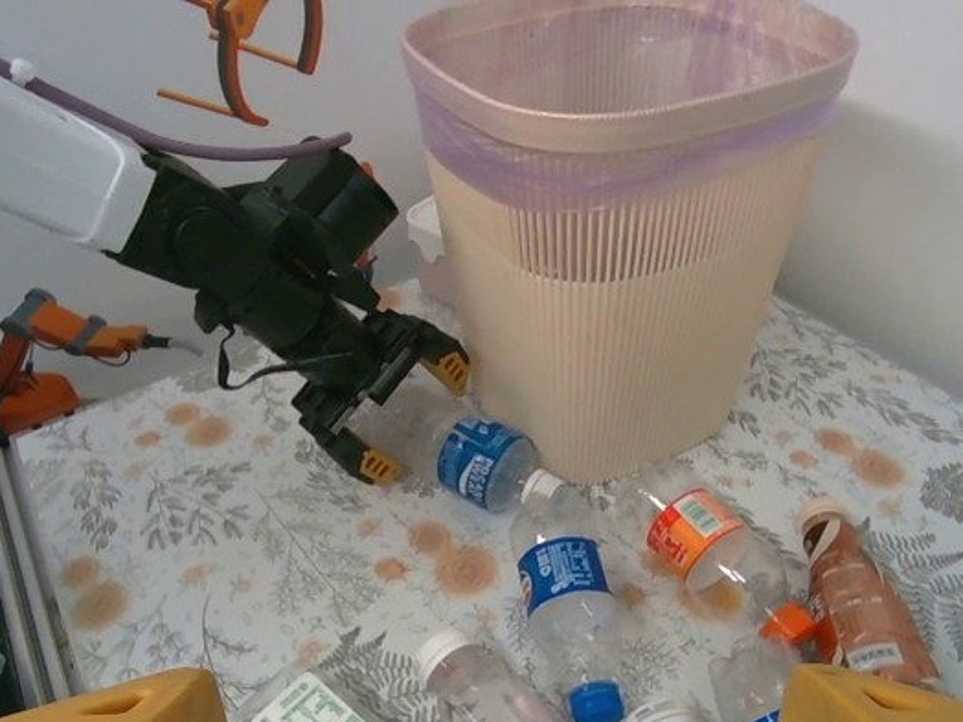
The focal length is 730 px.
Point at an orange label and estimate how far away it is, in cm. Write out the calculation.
Pixel: (699, 518)
Endpoints: (663, 557), (719, 501)
Span in pixels = sqrt((719 - 663)^2 + (557 - 501)^2) = 79 px
True span: about 5.3 cm
Depth = focal length * true span / span in pixels = 730 * 5.3 / 79 = 49.0 cm
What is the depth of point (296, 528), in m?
0.566
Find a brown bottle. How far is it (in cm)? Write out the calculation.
Pixel: (866, 629)
Endpoints: (815, 621), (891, 584)
Span in pixels = sqrt((891 - 815)^2 + (621 - 584)^2) = 85 px
True span: about 5.0 cm
Depth = focal length * true span / span in pixels = 730 * 5.0 / 85 = 42.9 cm
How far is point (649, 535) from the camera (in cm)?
49.9
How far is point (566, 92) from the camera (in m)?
0.593
